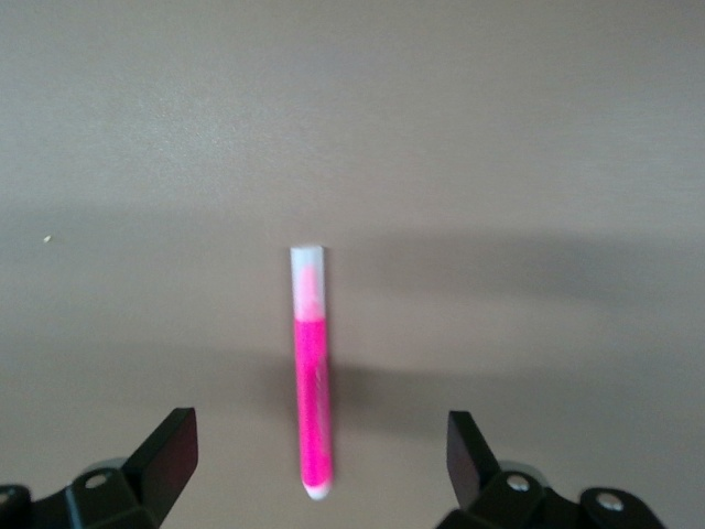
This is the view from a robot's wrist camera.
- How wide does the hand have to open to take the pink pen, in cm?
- Around 1.5cm
